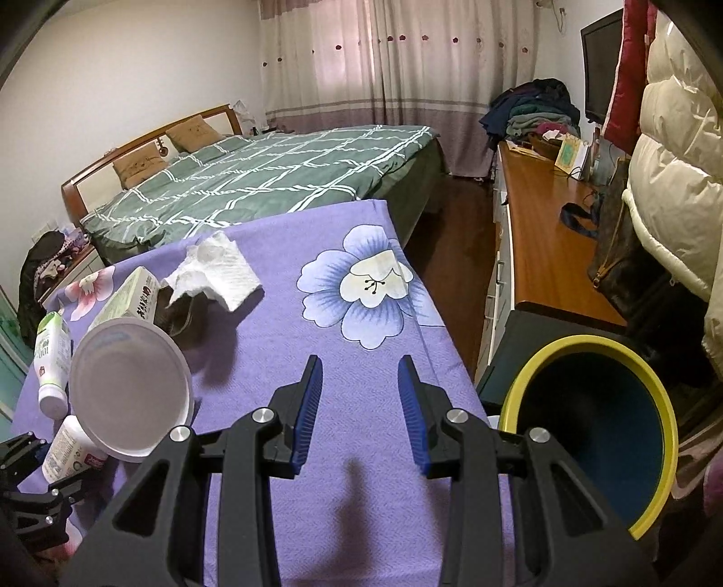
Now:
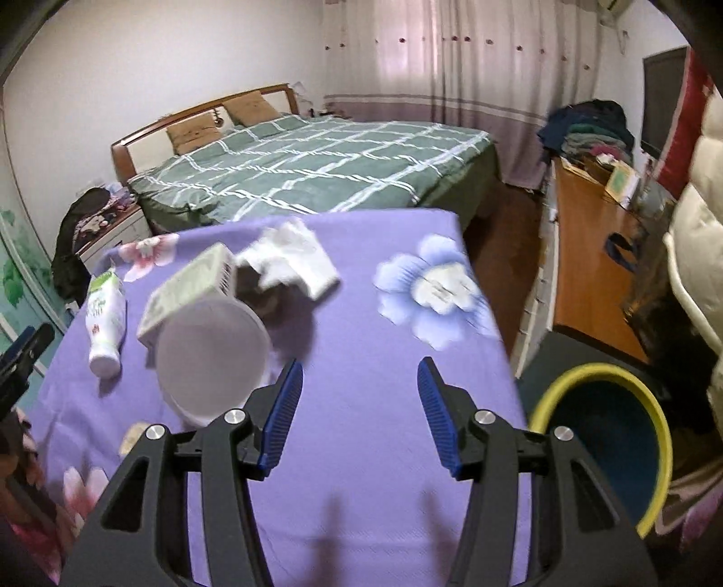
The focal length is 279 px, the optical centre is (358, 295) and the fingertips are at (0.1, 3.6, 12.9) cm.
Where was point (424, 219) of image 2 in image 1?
[351, 211]
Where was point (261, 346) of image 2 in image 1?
[177, 367]
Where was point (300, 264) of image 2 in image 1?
[221, 277]
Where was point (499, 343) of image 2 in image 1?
[442, 330]
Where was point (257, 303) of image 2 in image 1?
[180, 324]
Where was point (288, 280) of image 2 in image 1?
[195, 292]
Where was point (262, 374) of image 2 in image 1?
[186, 396]
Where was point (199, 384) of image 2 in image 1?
[120, 414]
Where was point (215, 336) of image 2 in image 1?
[124, 362]
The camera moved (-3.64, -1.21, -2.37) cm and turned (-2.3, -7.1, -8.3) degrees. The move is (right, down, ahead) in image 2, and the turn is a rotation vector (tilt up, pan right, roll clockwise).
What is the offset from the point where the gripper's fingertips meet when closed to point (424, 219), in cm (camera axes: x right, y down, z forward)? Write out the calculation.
Match in image 1: (351, 211)
Lens distortion: too large to triangulate
Depth ≈ 32.6 cm
Right of the camera ≈ 8.0 cm
Down from the camera ≈ -9.4 cm
From the fingertips = (right, down, depth) - fingertips = (8.0, -9.4, 32.6) - (0.1, 3.6, 12.9) = (7.9, -13.0, 19.7) cm
Would closing now pinch that exact spot? no
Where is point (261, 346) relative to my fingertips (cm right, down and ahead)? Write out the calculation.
Match in image 1: (177, 367)
Lens distortion: too large to triangulate
Depth ≈ 18.9 cm
Right of the camera ≈ -7.0 cm
Down from the camera ≈ 3.6 cm
From the fingertips = (right, down, depth) - fingertips = (-7.0, 3.6, 18.9) - (0.1, 3.6, 12.9) = (-7.1, 0.0, 6.0) cm
Would closing now pinch that exact spot? no
